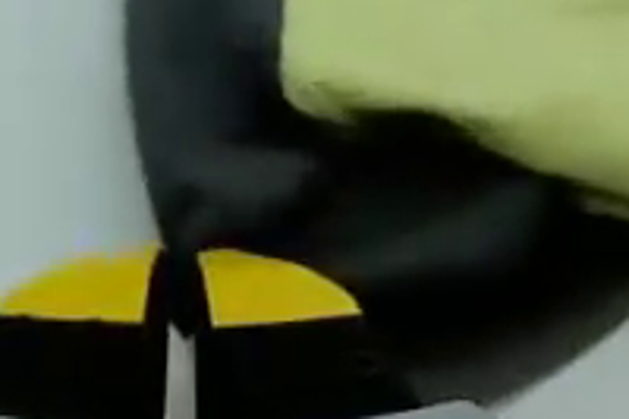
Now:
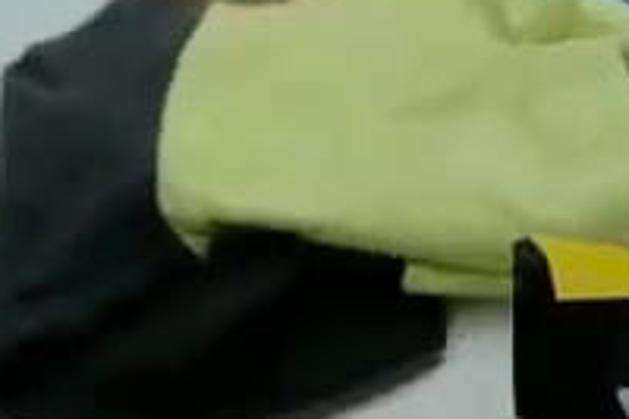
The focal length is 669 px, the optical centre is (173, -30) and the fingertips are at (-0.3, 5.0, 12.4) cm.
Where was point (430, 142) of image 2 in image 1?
[595, 42]
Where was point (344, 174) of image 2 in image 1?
[499, 72]
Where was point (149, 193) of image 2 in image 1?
[272, 66]
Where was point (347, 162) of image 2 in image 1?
[497, 52]
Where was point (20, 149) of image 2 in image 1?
[134, 16]
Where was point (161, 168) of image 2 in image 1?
[286, 41]
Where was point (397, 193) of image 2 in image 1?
[561, 94]
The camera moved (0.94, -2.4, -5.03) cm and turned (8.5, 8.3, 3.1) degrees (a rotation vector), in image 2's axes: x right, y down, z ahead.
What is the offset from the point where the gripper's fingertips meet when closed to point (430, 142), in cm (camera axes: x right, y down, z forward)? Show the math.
In image 1: (595, 42)
Lens distortion: too large to triangulate
Estimated depth ~ 26.3 cm
Right of the camera ~ 10.9 cm
Down from the camera ~ 7.3 cm
Offset = (right, down, depth) - fingertips = (10.9, 7.3, 26.3) - (-0.3, 5.0, 12.4) = (11.2, 2.3, 13.9) cm
Between the fingers? no
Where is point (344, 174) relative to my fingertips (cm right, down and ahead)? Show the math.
In image 1: (499, 72)
Lens distortion: too large to triangulate
Estimated depth ~ 25.4 cm
Right of the camera ~ 6.9 cm
Down from the camera ~ 8.2 cm
Offset = (right, down, depth) - fingertips = (6.9, 8.2, 25.4) - (-0.3, 5.0, 12.4) = (7.2, 3.2, 13.0) cm
Between the fingers? no
